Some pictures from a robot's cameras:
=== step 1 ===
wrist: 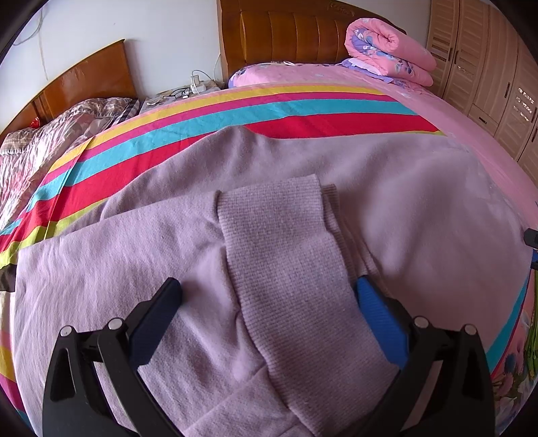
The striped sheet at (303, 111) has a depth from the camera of 26.1 cm.
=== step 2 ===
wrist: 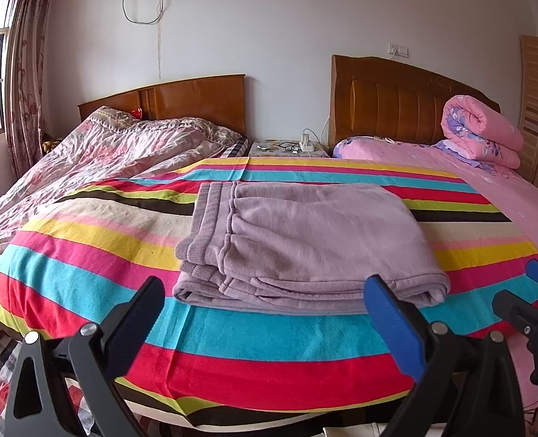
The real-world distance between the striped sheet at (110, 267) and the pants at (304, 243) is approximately 26.1 cm.
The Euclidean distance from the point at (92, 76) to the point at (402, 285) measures 241.9 cm.
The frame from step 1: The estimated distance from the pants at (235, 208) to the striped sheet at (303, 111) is 21.7 cm.
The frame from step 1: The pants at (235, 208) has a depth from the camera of 11.3 cm.
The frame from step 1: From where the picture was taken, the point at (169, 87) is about 111.5 cm away.
